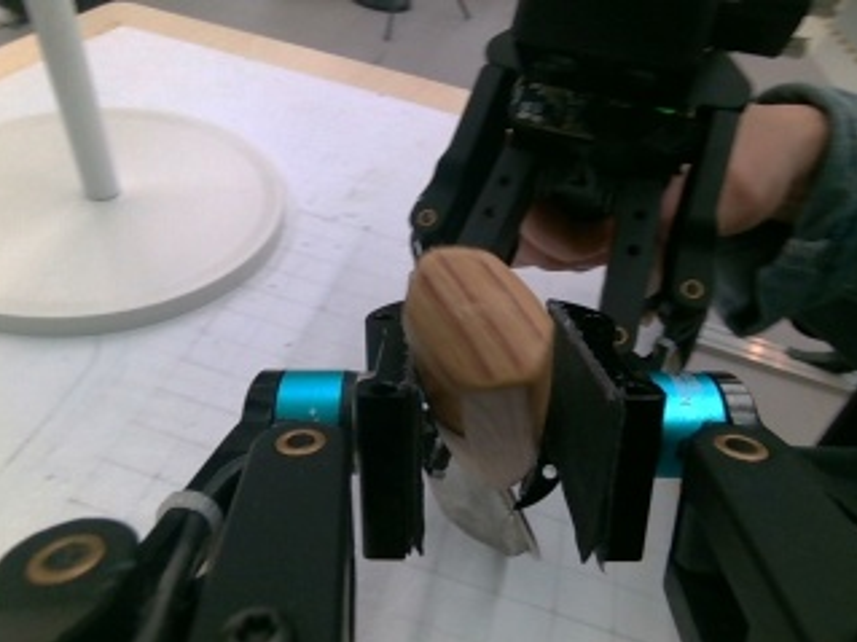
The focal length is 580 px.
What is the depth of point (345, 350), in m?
0.297
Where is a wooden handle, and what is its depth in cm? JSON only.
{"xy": [476, 321], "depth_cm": 8.2}
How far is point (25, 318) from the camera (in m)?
0.266
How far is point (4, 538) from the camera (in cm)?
20.8
